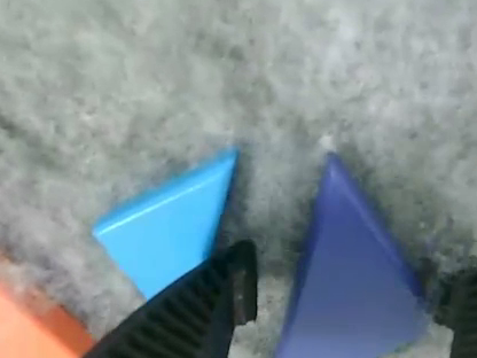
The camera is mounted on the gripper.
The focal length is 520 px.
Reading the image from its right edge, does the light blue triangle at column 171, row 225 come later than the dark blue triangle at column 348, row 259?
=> Yes.
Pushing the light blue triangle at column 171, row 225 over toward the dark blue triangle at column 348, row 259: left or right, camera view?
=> Right.
